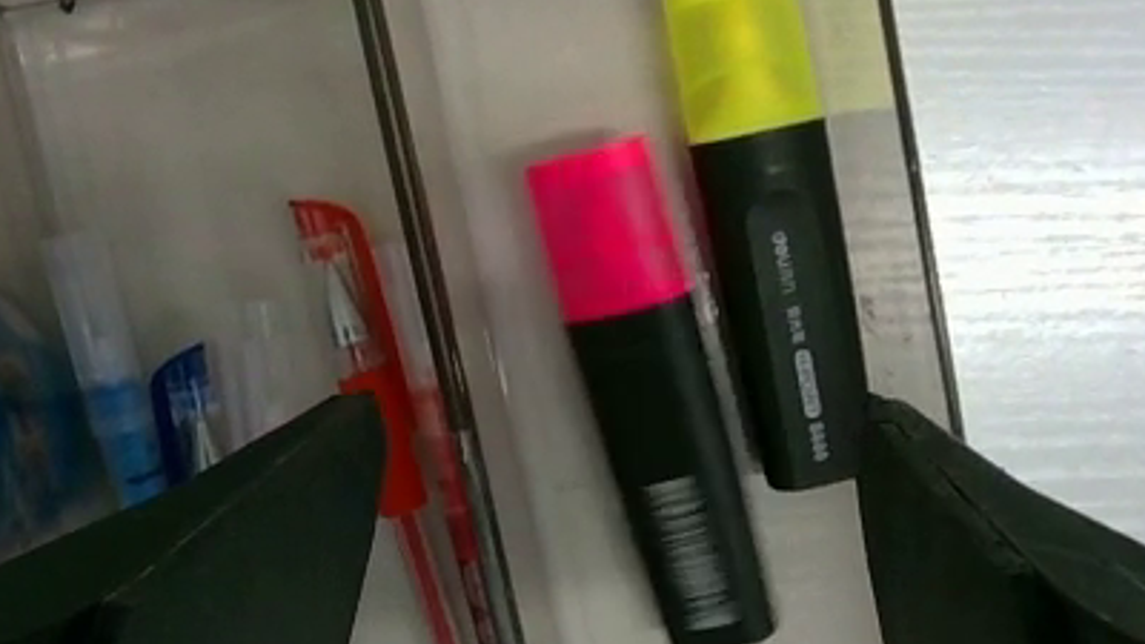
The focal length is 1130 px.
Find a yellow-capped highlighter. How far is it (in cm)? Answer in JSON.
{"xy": [754, 124], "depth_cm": 21.4}
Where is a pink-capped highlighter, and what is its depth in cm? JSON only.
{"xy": [602, 216], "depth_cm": 21.3}
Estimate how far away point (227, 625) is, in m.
0.099
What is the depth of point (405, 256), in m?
0.227
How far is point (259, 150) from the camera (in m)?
0.224
